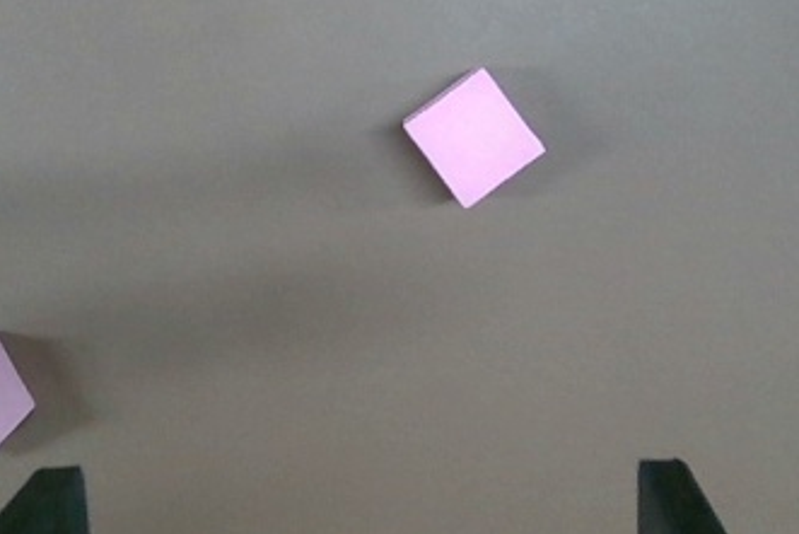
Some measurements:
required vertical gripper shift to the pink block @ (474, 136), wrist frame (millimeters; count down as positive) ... -13
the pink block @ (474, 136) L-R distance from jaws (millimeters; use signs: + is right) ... +42
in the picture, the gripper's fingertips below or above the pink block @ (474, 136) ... below
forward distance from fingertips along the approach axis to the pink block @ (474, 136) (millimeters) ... 397
